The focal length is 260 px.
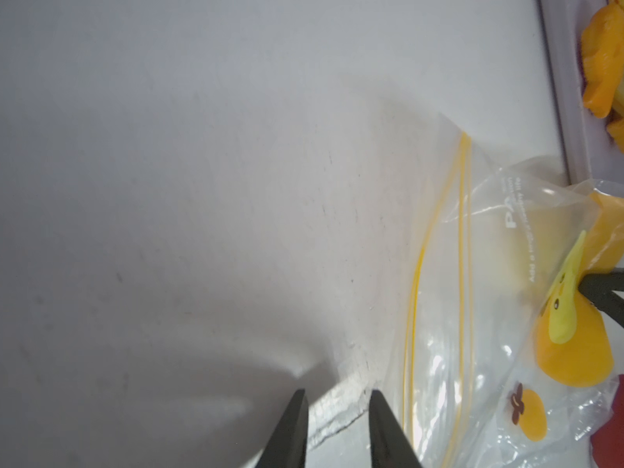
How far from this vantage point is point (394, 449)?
63mm

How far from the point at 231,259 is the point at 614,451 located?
0.369 metres

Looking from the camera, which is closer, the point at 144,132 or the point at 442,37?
the point at 144,132

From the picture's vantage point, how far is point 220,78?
0.284 feet

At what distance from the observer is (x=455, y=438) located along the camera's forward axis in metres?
0.141

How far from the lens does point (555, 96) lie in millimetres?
196

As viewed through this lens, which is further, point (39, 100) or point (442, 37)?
point (442, 37)

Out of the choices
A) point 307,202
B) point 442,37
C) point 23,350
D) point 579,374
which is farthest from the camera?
point 579,374

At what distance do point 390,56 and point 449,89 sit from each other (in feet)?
0.138

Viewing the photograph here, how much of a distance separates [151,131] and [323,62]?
2.64 inches

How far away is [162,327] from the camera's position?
78 millimetres

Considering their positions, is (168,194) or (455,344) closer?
(168,194)

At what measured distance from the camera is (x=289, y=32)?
3.84 inches

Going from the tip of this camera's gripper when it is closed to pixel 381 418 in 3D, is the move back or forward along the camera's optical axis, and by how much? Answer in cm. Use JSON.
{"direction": "back", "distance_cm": 1.9}

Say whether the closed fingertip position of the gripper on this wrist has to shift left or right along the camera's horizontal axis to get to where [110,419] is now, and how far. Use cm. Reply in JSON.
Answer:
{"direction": "left", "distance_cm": 5.8}

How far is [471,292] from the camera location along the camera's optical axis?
0.146m

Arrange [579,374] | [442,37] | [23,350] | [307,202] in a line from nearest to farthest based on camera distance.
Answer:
[23,350], [307,202], [442,37], [579,374]

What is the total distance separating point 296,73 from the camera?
0.099m

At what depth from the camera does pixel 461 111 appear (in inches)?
5.66

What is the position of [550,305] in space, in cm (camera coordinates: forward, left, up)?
(18.4, -17.2, -4.8)

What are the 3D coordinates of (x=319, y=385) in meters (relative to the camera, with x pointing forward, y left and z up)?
(0.103, -0.003, -0.057)

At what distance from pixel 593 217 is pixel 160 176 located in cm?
28.3

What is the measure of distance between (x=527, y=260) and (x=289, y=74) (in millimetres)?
187

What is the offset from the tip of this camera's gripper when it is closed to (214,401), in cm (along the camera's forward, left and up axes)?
(-0.9, 3.4, 0.2)

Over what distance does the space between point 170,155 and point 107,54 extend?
2.7cm

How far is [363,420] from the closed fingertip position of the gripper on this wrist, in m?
0.038

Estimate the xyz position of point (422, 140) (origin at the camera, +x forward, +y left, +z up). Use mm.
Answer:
(130, -55, 43)
